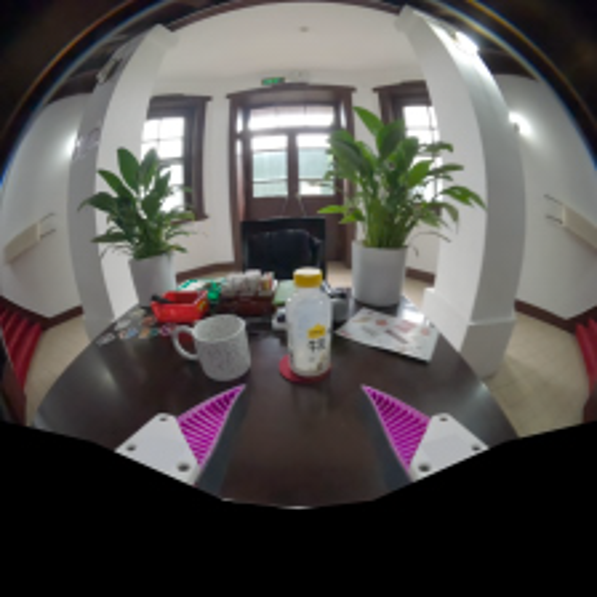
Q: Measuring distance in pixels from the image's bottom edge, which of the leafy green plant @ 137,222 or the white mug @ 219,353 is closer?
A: the white mug
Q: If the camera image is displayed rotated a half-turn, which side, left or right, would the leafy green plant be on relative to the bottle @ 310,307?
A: right
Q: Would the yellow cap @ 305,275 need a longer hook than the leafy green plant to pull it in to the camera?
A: no
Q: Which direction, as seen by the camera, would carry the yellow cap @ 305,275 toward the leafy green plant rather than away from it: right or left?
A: left
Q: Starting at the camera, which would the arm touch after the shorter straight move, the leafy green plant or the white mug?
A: the white mug
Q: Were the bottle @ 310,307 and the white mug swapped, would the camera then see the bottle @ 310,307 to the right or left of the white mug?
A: left
